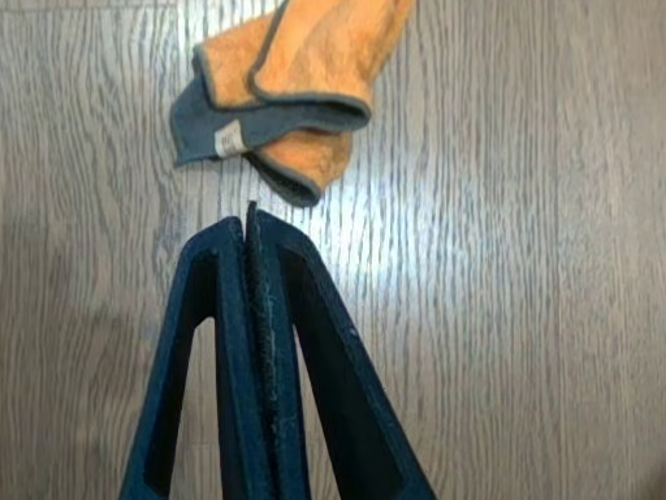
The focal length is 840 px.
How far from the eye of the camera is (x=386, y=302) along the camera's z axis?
58.3cm

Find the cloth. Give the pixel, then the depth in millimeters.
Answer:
[299, 72], 521 millimeters

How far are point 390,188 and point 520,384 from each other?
16.1cm

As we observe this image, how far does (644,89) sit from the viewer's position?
0.617 m

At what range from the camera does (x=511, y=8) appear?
1.968ft

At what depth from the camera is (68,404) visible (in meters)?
0.547

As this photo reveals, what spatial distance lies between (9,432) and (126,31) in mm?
285

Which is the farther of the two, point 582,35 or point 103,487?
point 582,35

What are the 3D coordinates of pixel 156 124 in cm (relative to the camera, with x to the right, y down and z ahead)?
(-12.1, -8.6, 55.7)

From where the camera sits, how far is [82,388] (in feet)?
1.799

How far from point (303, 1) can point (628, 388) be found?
0.342 meters

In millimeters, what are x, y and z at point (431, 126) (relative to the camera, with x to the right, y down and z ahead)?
(62, -83, 589)

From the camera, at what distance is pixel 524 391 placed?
0.600m

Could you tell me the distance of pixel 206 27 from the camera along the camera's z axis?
0.564 m

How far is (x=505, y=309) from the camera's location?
0.597 m

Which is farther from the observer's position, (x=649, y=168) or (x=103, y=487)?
(x=649, y=168)

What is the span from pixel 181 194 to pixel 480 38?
22.8 cm
